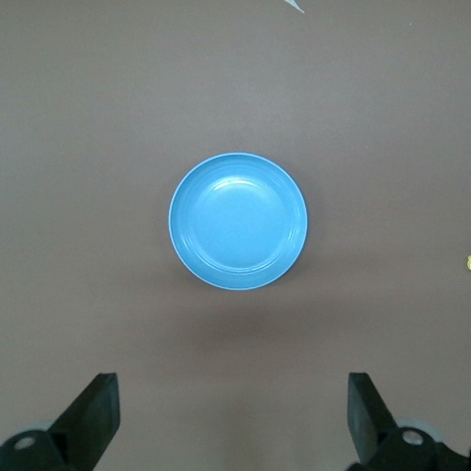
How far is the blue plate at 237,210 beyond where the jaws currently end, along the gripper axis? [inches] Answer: 16.3 in
